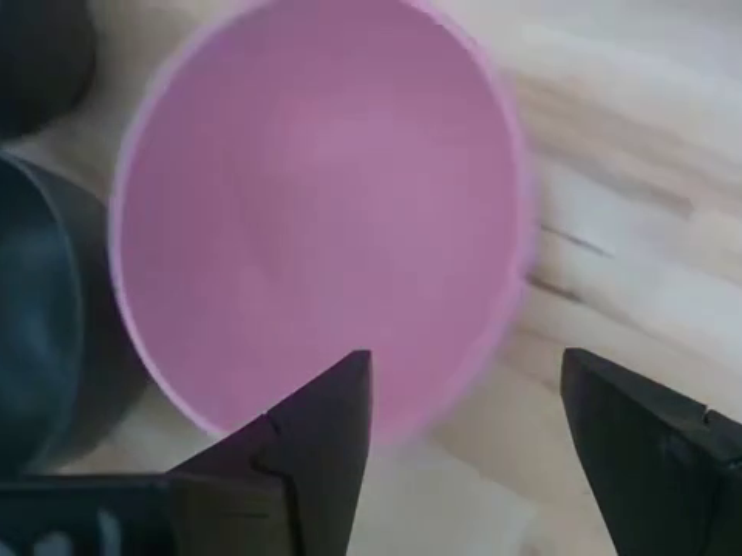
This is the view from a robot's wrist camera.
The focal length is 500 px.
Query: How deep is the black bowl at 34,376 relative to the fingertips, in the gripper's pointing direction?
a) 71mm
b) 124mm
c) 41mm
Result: b
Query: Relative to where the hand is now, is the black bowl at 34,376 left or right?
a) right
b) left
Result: b
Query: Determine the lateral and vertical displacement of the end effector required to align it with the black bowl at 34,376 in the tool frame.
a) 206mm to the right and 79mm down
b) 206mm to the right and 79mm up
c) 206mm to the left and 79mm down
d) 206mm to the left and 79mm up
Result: c
